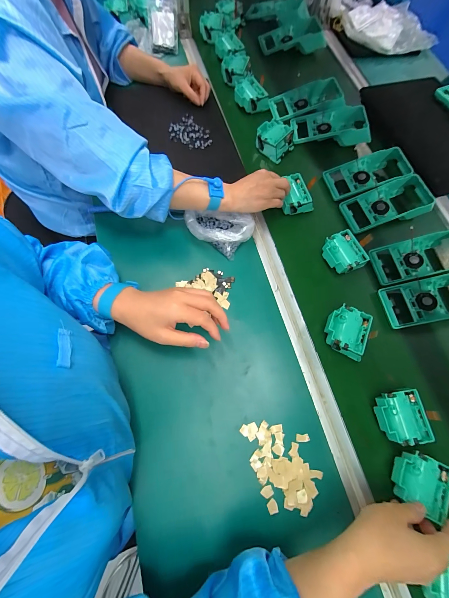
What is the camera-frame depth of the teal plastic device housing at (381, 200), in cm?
54.5
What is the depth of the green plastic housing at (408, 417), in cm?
38.9
